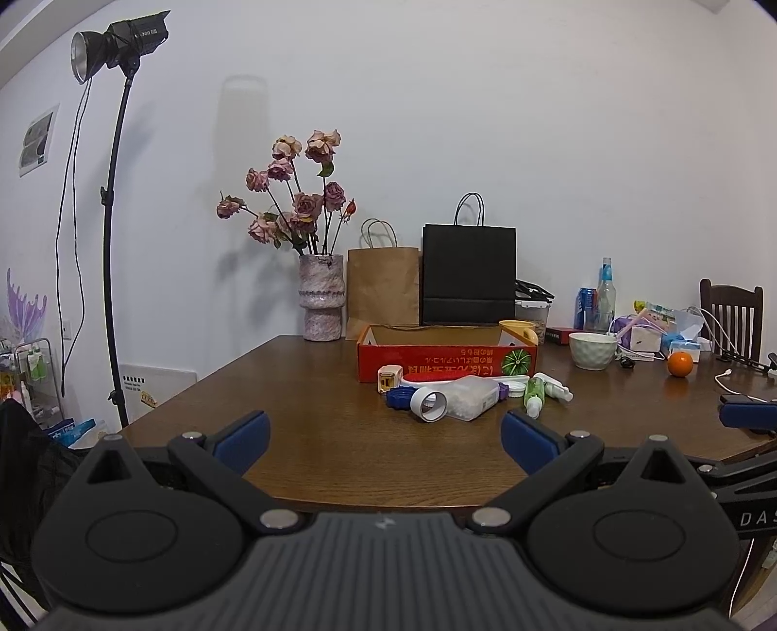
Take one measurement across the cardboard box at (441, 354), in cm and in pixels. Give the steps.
True size ≈ 33.3 cm
Opposite edges: (357, 354), (536, 354)
Size in pixels = 536 - 357 = 179 px
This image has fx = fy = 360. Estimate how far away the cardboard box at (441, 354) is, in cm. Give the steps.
Depth = focal length * true size / size in pixels = 360 * 33.3 / 179 = 67.0 cm
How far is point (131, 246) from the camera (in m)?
1.13
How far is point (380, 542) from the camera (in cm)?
5.2
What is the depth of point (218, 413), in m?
0.49
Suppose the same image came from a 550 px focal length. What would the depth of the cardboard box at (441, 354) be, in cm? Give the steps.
Depth = focal length * true size / size in pixels = 550 * 33.3 / 179 = 102.3 cm
